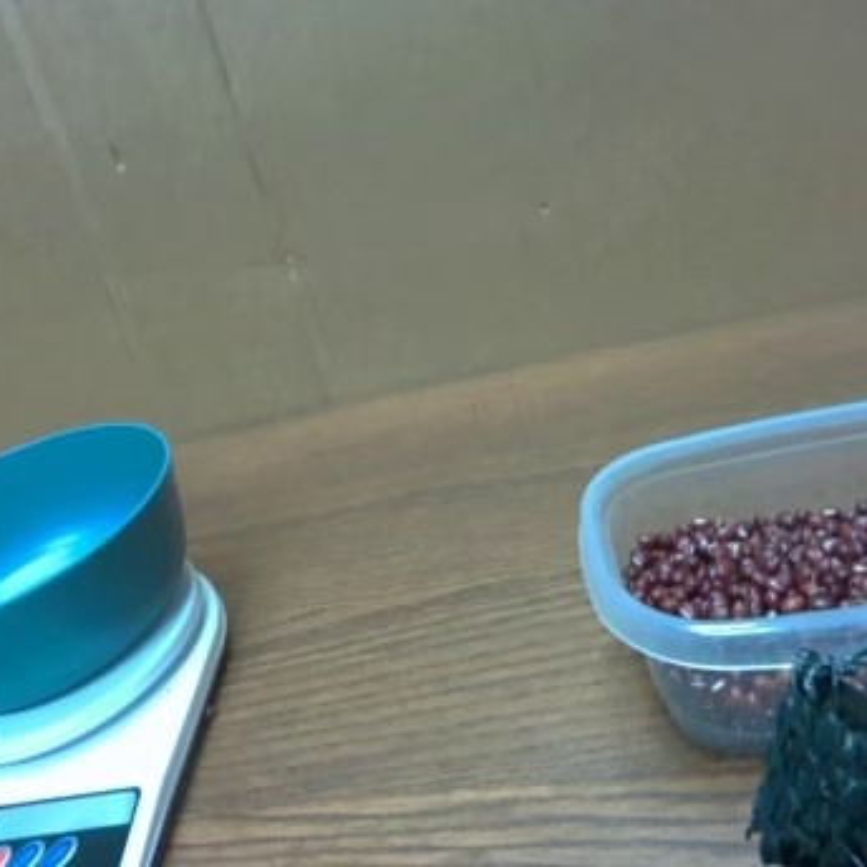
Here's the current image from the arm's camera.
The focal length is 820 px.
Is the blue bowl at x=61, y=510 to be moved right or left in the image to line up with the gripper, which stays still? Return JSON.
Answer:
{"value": "right"}
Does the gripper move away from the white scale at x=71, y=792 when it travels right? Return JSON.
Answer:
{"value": true}
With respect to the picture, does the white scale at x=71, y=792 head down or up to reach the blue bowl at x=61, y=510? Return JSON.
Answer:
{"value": "up"}
